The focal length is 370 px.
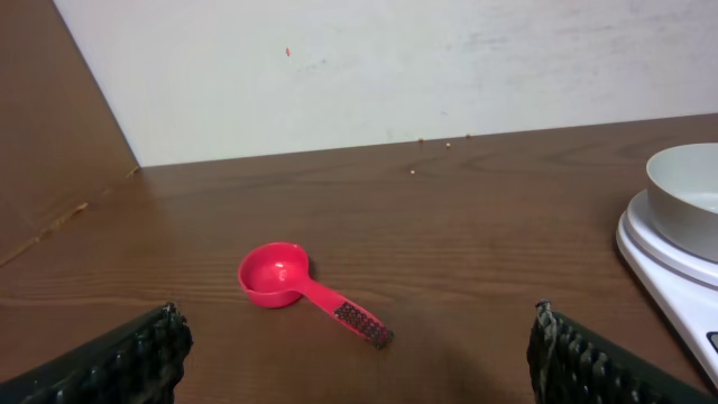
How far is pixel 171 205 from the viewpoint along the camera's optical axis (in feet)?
1.776

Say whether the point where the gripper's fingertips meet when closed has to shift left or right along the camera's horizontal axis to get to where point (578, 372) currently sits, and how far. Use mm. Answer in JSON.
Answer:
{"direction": "right", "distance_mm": 48}

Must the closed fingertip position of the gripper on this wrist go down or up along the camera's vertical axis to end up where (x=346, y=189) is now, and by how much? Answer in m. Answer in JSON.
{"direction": "up", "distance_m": 0.052}

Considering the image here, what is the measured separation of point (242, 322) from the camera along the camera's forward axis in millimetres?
323

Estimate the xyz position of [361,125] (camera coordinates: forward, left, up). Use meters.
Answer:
(0.601, 0.001, 0.127)

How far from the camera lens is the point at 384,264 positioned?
36.1cm

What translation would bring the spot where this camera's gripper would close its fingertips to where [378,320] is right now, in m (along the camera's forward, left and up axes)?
(0.196, -0.014, -0.061)

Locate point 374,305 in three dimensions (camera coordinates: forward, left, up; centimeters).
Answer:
(31.7, -1.0, -9.0)

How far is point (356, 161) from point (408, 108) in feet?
0.389

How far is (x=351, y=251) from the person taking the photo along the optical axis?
0.386 meters

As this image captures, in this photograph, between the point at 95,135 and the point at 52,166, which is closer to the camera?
the point at 52,166

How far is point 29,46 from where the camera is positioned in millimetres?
521

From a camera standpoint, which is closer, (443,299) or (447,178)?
(443,299)

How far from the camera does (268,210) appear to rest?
48.4 cm

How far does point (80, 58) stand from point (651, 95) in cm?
88.9

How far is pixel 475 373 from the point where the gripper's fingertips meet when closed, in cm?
19.4

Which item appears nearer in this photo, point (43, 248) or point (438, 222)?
point (438, 222)

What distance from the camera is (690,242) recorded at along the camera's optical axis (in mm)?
255

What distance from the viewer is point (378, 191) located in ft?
1.588

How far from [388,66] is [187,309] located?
1.382ft

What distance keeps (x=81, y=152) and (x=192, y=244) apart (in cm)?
31.5

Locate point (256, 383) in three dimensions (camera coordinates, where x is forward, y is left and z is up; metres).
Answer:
(0.270, 0.079, -0.134)

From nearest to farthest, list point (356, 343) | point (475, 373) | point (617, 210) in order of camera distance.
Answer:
point (475, 373)
point (356, 343)
point (617, 210)

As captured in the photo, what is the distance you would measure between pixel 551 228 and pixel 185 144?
0.604m

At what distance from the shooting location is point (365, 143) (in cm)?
61.7

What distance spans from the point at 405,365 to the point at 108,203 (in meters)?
0.557

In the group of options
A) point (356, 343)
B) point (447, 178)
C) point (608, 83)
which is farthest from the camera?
point (608, 83)
